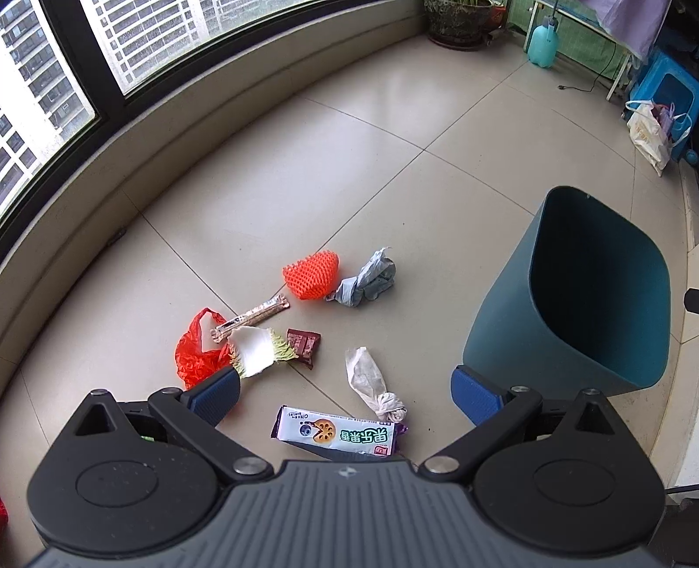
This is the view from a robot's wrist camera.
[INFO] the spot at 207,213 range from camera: 65.6 centimetres
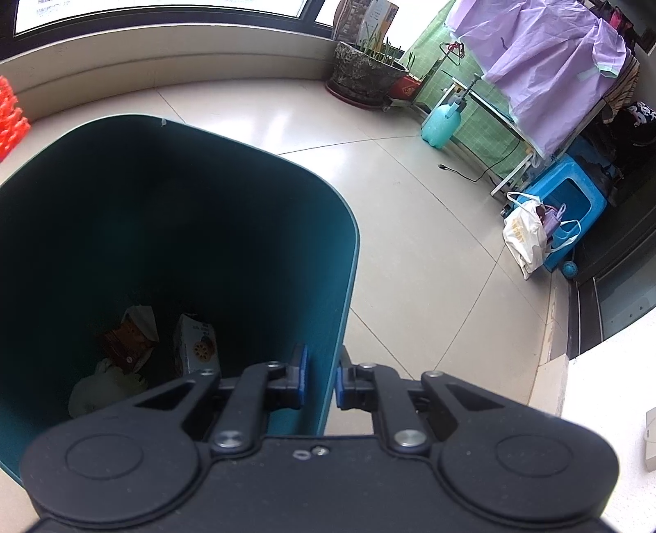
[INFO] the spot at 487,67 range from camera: 82.4 centimetres
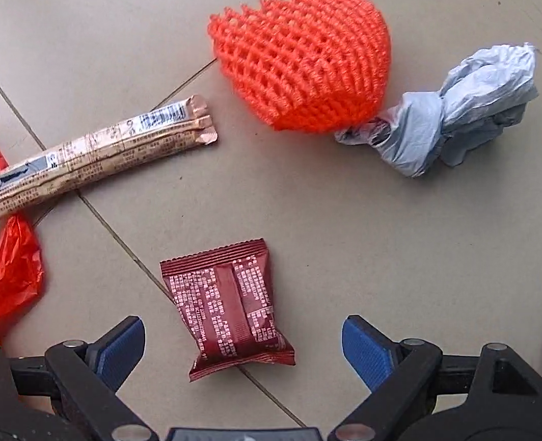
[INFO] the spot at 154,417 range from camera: 19.8 centimetres
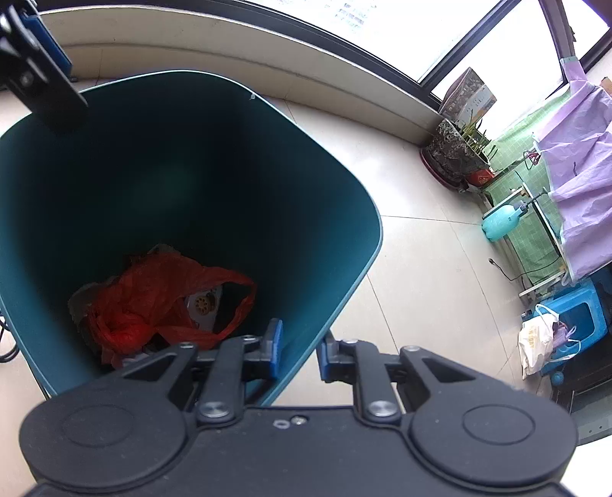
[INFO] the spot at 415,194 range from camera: 88.0 centimetres
